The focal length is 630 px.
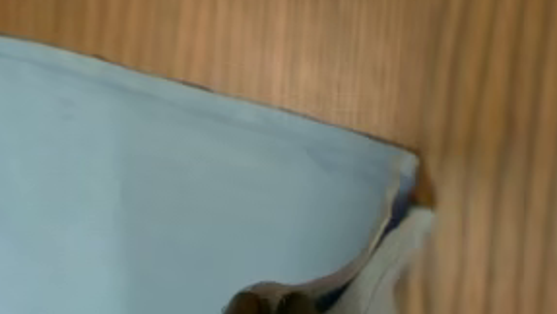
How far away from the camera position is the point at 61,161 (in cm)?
28.9

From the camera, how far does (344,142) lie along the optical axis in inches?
10.04

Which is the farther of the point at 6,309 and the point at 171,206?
the point at 6,309

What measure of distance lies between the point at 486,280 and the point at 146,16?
0.175m

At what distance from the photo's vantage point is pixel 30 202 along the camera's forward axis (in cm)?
29.7

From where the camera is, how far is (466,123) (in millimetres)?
242

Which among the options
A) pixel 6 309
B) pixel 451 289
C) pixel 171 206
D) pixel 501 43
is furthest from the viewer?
pixel 6 309

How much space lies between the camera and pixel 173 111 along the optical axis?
0.887 feet

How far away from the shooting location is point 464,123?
9.52 inches

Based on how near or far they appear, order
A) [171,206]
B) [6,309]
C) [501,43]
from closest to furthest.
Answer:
[501,43] < [171,206] < [6,309]

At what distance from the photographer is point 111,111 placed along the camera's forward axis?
278 millimetres

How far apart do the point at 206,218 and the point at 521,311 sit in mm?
132

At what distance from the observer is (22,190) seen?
297 millimetres

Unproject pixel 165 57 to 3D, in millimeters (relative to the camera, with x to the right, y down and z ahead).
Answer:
(-48, -43, 266)

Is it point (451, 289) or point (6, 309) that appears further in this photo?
point (6, 309)

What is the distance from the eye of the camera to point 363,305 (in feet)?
0.869

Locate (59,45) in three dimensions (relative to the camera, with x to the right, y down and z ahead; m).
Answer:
(-0.098, -0.050, 0.278)

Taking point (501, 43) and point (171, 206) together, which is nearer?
point (501, 43)

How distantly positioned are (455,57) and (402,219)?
68mm

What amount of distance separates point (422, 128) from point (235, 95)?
0.077 m

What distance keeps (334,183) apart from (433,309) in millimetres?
64

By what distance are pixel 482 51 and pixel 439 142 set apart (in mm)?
38

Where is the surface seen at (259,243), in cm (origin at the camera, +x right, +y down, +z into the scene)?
(-0.8, 3.6, 27.2)
